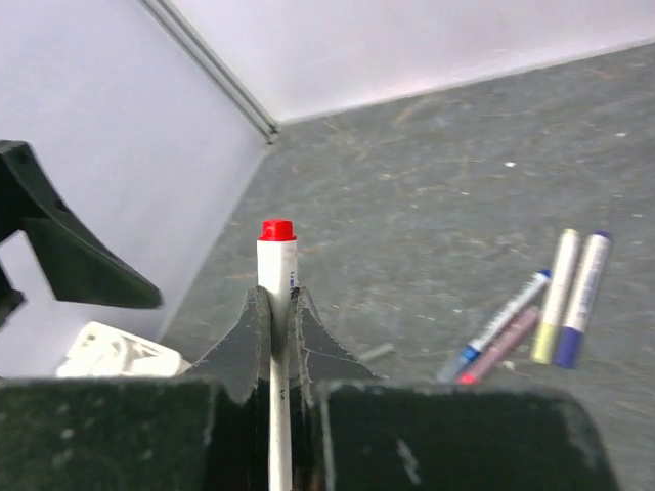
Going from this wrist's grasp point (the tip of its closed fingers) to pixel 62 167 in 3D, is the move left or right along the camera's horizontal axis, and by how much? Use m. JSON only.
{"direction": "left", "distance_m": 0.390}

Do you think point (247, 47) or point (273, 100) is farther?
point (273, 100)

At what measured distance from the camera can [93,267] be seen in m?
0.249

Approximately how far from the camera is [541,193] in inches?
17.88

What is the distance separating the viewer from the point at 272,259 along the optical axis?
13.8 centimetres

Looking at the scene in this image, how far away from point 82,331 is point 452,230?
0.574m

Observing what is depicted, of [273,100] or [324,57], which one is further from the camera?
[273,100]

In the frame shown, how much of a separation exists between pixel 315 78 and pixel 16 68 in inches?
17.95

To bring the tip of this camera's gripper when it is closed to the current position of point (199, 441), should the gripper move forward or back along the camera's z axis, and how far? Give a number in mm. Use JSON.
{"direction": "back", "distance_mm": 117}

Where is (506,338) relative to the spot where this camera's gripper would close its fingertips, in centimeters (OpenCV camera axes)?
(16.4, 6.1, 23.6)

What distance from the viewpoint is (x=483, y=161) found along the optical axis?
1.710 ft

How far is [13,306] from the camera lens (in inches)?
9.69

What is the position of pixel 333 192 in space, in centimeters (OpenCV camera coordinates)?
(0.7, -7.6, 64.6)

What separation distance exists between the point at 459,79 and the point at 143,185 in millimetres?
525

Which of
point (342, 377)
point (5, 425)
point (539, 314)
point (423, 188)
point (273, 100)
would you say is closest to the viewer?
point (5, 425)

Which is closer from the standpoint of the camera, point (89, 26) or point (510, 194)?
point (510, 194)

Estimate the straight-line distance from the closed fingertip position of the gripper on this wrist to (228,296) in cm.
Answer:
52.2

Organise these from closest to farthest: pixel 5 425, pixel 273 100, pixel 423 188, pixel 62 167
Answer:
pixel 5 425
pixel 423 188
pixel 62 167
pixel 273 100

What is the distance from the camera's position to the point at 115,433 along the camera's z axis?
1.21 inches

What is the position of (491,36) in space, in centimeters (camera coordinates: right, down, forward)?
(20.6, -26.5, 57.7)

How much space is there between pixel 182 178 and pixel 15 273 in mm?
314

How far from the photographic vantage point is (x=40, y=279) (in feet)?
2.051

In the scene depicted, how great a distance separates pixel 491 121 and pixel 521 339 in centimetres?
28.3

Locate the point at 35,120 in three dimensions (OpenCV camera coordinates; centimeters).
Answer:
(-42.8, -18.4, 60.8)

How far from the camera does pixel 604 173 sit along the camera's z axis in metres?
0.430

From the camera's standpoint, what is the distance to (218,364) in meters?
0.082

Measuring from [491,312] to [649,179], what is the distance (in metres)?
0.174
